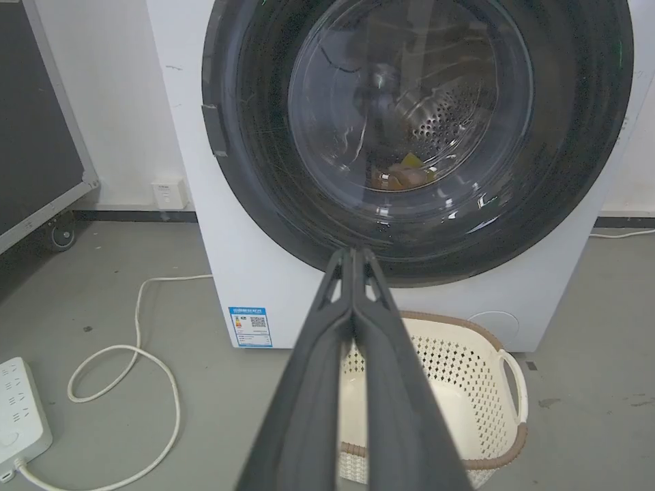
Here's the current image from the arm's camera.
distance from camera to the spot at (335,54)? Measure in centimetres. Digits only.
40.3
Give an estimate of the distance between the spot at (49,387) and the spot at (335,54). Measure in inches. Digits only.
31.6
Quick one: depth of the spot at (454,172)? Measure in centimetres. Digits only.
47.0
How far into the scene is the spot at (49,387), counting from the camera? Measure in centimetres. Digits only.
68.0
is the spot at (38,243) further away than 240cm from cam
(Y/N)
N
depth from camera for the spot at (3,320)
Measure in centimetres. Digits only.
84.5
